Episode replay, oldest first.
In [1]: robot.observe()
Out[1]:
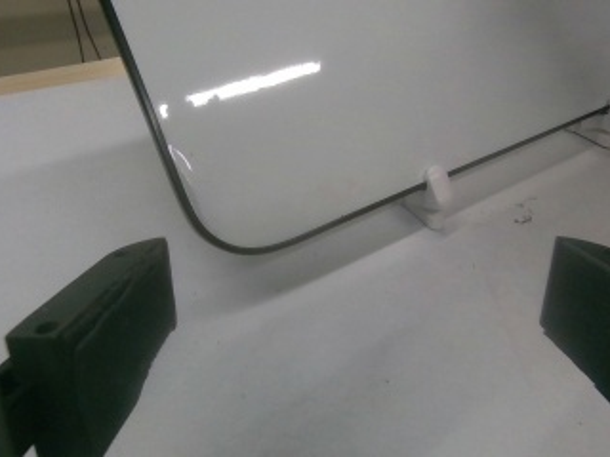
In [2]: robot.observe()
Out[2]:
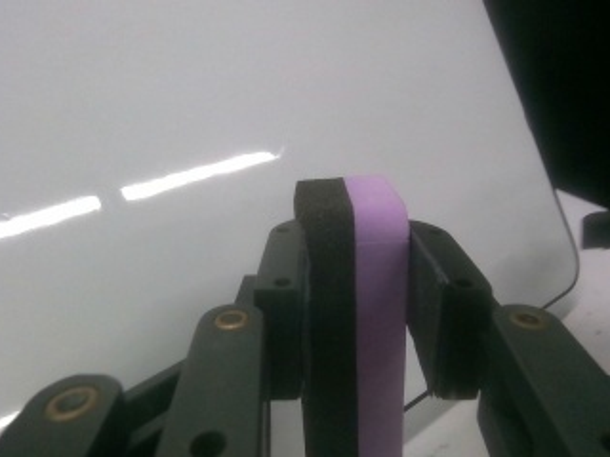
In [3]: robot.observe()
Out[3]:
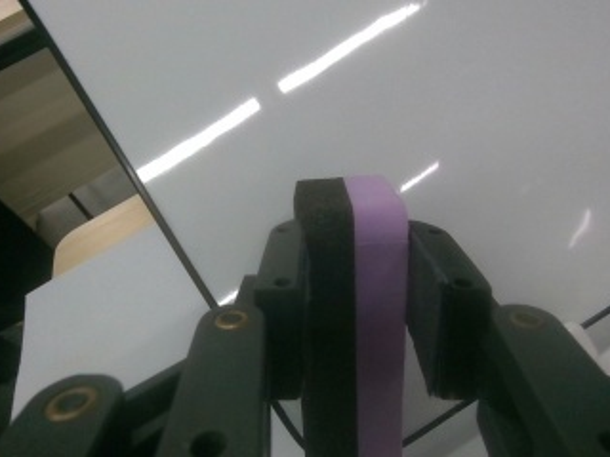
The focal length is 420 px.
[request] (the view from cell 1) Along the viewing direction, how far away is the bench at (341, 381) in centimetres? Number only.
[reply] 16.8
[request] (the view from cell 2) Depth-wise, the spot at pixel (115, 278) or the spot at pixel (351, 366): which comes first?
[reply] spot at pixel (351, 366)
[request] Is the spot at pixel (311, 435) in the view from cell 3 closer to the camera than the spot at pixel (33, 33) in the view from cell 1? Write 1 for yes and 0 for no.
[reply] 1
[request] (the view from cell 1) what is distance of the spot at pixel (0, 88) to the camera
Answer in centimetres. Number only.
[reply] 37.9
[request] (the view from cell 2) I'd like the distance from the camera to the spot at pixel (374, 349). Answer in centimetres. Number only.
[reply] 10.4
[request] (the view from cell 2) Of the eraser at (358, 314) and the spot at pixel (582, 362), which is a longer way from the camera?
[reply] eraser at (358, 314)
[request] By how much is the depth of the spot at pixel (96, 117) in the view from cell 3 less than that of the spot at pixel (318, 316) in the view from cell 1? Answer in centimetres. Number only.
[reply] 2.8
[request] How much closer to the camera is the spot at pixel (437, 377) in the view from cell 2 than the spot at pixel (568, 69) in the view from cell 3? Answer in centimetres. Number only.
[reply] 8.9
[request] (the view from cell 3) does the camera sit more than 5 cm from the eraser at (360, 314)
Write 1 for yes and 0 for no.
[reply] 1
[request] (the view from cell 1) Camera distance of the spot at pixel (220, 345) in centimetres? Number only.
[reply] 18.0
